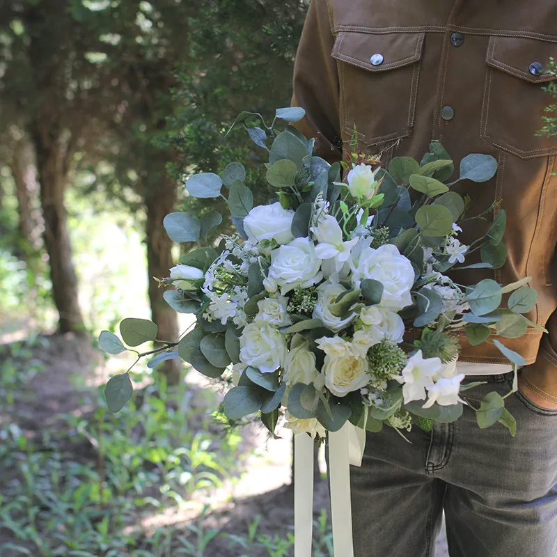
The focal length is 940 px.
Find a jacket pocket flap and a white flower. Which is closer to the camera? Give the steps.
Jacket pocket flap: at (378, 49), depth ≈ 130.9 cm
White flower: at (386, 274), depth ≈ 108.4 cm
Depths: 108.4 < 130.9
Closer to the camera: white flower
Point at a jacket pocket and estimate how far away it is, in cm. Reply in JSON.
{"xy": [377, 83], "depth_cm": 130.9}
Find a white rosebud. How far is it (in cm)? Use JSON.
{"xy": [269, 223], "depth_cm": 114.4}
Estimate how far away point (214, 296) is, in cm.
114.8
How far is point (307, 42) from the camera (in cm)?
140.8
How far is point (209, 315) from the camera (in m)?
1.18
